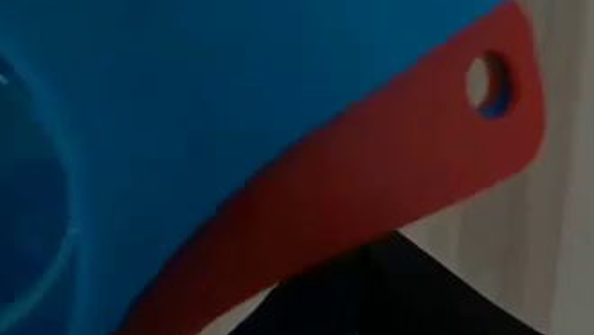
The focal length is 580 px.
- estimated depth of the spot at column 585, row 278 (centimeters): 14.8
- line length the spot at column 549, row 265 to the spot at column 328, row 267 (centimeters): 9.0
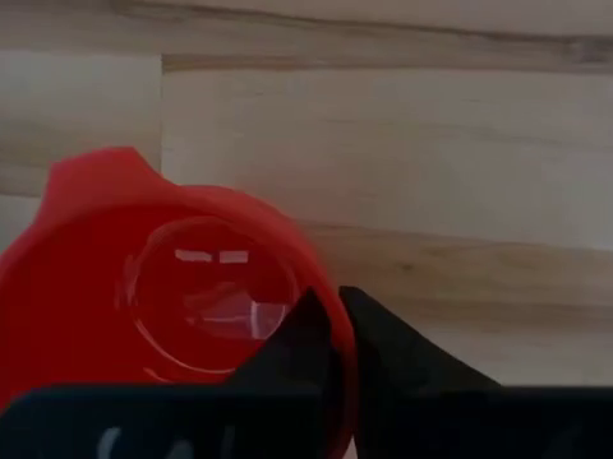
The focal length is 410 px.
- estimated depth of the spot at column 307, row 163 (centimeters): 12.1
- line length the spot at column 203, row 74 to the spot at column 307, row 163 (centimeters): 4.1
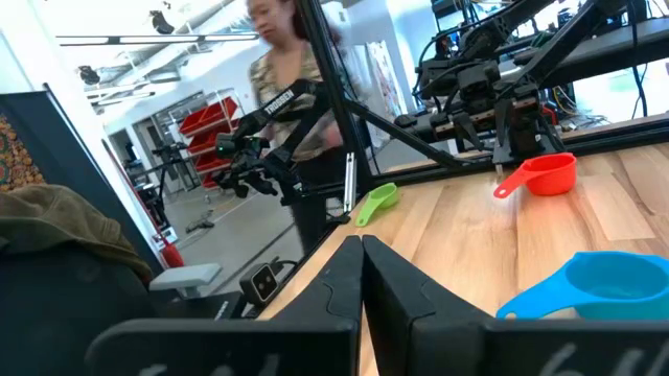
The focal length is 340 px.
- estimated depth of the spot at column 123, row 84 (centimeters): 461.7
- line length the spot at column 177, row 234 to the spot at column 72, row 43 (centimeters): 261.1
